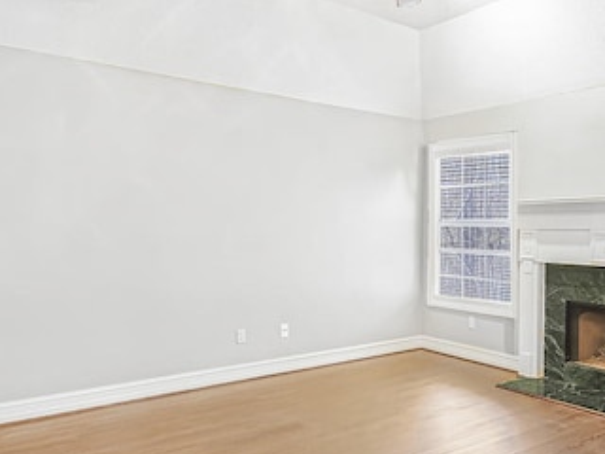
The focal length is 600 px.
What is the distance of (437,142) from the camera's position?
627 centimetres

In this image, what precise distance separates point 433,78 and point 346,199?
58.6 inches

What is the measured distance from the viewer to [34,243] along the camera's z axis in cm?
452

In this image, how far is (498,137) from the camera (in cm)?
554

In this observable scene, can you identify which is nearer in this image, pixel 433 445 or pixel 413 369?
pixel 433 445

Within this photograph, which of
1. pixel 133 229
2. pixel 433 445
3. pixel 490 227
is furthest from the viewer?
pixel 490 227

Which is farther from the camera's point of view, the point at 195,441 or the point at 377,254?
the point at 377,254

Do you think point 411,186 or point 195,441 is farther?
point 411,186

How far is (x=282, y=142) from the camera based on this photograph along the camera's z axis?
557cm

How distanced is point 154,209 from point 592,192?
11.6 ft

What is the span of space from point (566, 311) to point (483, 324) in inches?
41.3

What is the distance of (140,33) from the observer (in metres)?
4.63

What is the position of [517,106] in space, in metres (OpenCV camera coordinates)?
(1.98, -1.11, 5.35)

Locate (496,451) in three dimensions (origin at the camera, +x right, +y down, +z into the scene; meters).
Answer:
(1.18, 1.36, 3.47)

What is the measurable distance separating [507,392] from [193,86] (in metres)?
3.58

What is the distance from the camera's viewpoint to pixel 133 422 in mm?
4340

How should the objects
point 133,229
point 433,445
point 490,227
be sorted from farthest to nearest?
1. point 490,227
2. point 133,229
3. point 433,445

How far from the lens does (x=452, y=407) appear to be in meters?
4.36

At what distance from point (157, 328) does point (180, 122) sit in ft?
5.45

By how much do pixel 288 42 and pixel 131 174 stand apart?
1665 mm

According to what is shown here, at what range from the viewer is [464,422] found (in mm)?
4015

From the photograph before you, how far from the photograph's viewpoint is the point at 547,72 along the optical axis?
4.87m

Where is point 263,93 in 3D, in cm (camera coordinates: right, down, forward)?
(-31, -117, 545)
